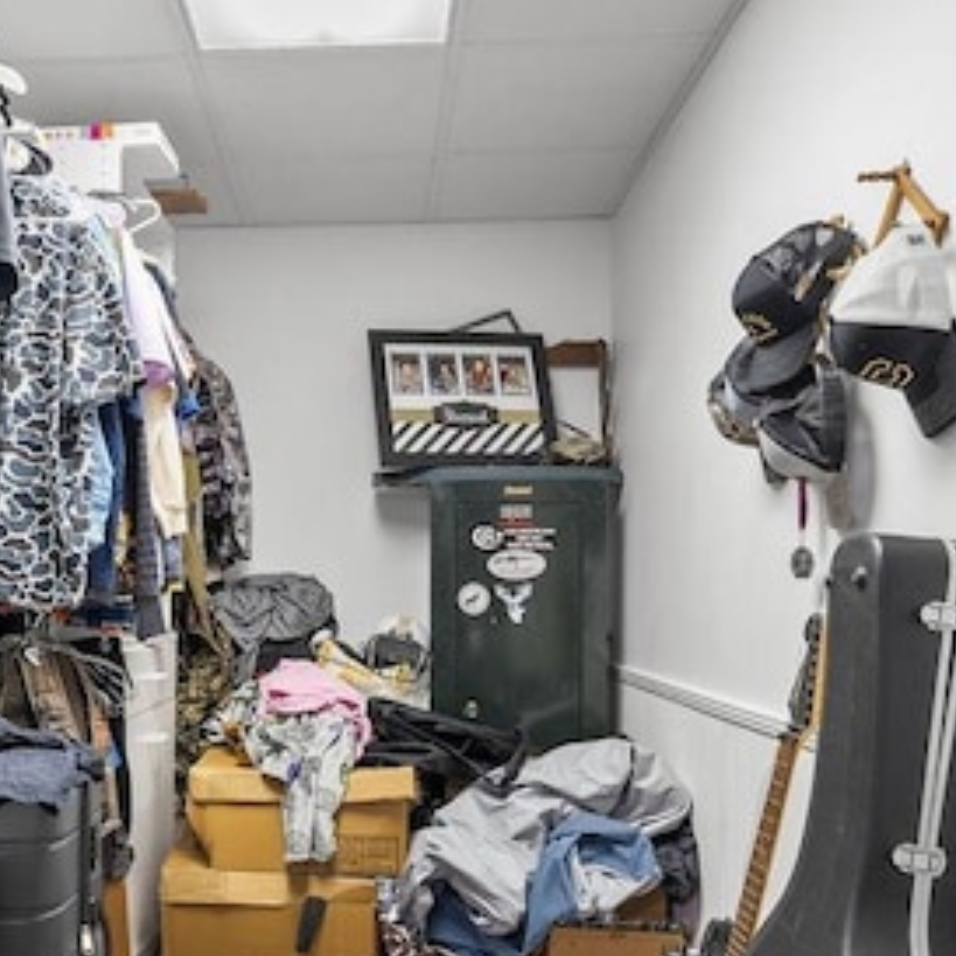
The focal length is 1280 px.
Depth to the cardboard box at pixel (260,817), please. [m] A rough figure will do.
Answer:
2.80
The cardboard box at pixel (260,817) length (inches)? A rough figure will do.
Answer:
19
